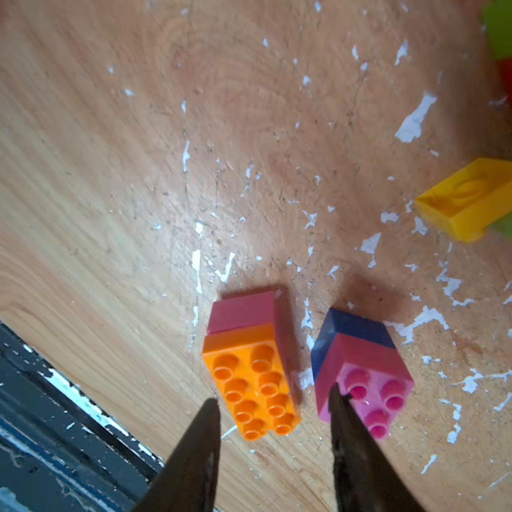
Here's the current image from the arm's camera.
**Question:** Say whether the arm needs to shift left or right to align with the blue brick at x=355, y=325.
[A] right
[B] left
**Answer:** A

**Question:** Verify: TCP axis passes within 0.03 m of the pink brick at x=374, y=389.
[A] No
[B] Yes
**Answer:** A

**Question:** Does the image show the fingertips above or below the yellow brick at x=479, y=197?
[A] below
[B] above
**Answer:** A

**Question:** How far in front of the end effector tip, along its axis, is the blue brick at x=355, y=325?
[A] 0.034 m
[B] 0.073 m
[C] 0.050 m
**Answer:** C

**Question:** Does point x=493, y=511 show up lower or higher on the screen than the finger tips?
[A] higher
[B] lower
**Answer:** B

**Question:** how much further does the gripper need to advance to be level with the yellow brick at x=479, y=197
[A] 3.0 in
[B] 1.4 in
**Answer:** B

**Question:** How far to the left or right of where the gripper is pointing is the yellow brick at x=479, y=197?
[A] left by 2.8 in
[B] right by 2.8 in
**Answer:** B

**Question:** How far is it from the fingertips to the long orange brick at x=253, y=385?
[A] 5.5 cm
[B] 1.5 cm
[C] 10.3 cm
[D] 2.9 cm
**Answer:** D

